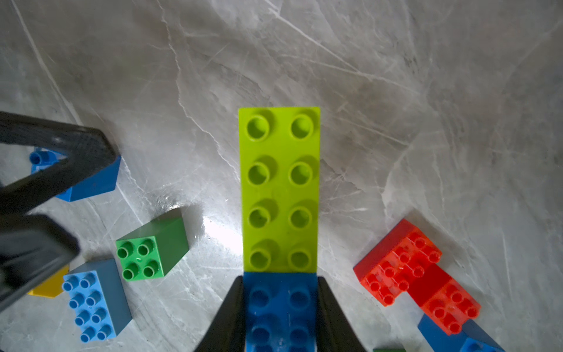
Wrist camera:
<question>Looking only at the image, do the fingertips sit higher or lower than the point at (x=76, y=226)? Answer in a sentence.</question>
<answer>The fingertips are lower in the image.</answer>
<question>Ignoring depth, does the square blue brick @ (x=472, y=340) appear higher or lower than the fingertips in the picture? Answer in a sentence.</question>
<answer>The square blue brick @ (x=472, y=340) is lower in the picture.</answer>
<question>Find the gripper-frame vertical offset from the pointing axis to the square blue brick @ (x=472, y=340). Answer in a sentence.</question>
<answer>The up/down move of the end effector in its own frame that lines it up with the square blue brick @ (x=472, y=340) is 0.083 m down.</answer>
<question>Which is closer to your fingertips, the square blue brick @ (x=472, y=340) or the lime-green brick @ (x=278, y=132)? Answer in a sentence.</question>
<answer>Comparing the square blue brick @ (x=472, y=340) with the lime-green brick @ (x=278, y=132), the fingertips are nearer to the lime-green brick.</answer>
